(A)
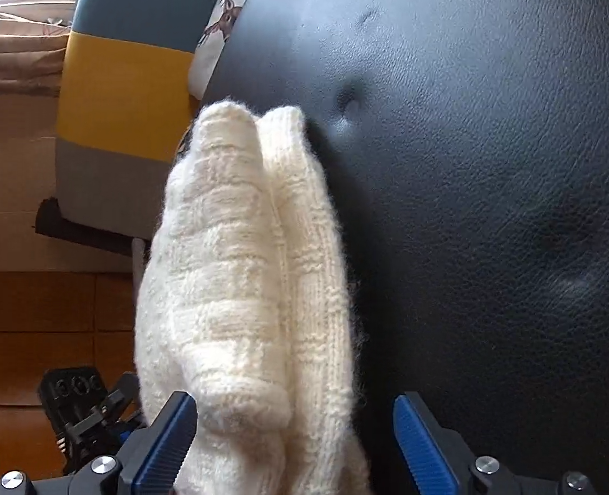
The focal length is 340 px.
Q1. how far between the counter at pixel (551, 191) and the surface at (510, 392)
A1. 7.1 centimeters

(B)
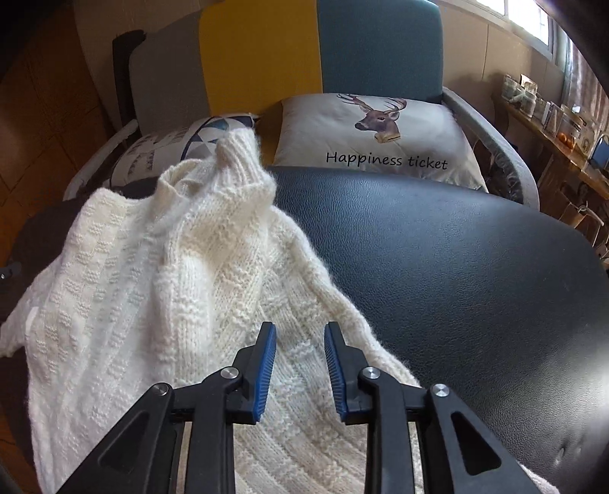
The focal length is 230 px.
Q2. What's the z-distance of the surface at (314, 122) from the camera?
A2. 47.1 centimeters

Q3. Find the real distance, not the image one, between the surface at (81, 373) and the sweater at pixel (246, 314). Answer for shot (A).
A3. 30.3 centimeters

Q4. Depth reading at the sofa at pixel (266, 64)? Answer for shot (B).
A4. 50.4 centimeters

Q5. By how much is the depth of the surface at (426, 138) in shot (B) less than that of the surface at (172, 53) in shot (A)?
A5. 40.0 centimeters

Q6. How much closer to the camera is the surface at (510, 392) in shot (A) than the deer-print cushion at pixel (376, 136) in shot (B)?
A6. 33.8 centimeters

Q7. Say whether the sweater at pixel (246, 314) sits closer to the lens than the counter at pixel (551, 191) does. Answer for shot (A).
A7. Nope

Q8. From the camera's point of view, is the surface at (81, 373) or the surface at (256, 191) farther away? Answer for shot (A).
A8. The surface at (81, 373)

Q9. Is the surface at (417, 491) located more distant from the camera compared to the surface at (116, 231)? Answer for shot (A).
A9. Nope

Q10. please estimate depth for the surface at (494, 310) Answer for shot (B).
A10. 13.7 centimeters

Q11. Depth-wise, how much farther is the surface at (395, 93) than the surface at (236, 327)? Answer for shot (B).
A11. 37.1 centimeters

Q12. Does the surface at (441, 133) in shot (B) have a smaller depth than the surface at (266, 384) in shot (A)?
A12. Nope

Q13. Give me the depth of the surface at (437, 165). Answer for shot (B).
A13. 42.0 centimeters

